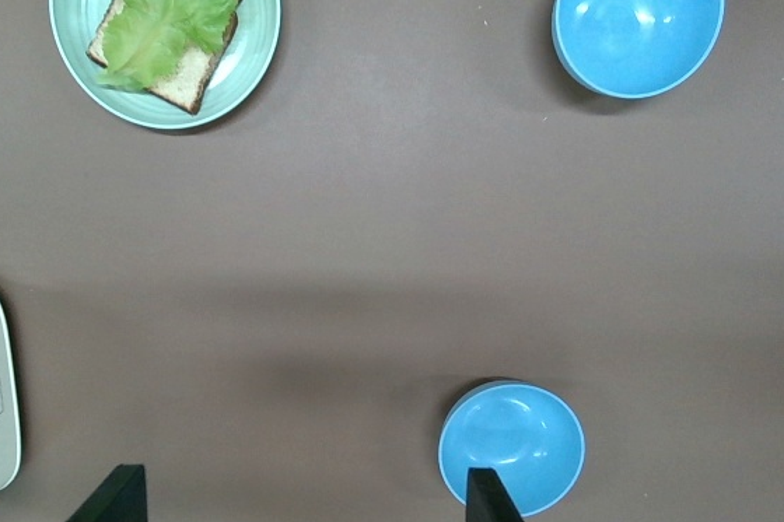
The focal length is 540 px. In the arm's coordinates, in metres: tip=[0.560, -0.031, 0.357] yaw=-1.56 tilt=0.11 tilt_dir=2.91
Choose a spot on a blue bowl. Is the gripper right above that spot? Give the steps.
Blue bowl: at (514, 428)
Spot straight below the gripper: (342, 264)
Offset right in the picture ≈ 0.169 m
Offset up in the picture ≈ -0.167 m
Picture right, in the arm's axes = (cos(yaw), sin(yaw)) = (cos(-1.56), sin(-1.56)) = (0.011, -1.000)
Picture up, in the arm's axes = (-sin(yaw), cos(yaw)) = (1.000, 0.011)
Move = offset right * picture right + offset up * picture up = 0.169 * (0.011, -1.000) + (-0.167) * (1.000, 0.011) = (-0.165, -0.171) m
Target = tip + move = (0.560, -0.031) + (-0.165, -0.171) = (0.395, -0.202) m
Distance to move = sqrt((-0.165)^2 + (-0.171)^2) = 0.238 m
Lined up (within 0.02 m)? 0.238 >= 0.02, so no
